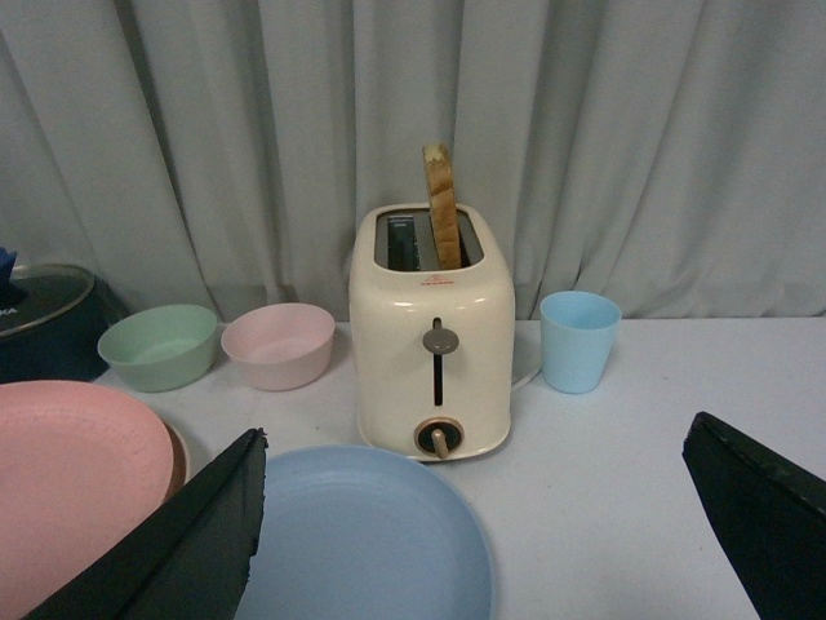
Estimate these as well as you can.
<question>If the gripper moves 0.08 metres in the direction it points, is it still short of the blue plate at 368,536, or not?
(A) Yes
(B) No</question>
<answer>A</answer>
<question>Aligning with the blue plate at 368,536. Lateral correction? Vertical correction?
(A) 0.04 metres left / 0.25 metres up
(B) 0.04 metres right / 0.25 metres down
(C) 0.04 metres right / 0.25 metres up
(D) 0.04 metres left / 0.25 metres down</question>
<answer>D</answer>
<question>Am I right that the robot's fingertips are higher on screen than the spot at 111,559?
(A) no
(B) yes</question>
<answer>B</answer>
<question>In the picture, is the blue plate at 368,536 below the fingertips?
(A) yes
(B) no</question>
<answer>A</answer>
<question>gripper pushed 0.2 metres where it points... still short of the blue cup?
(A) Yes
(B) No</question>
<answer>A</answer>
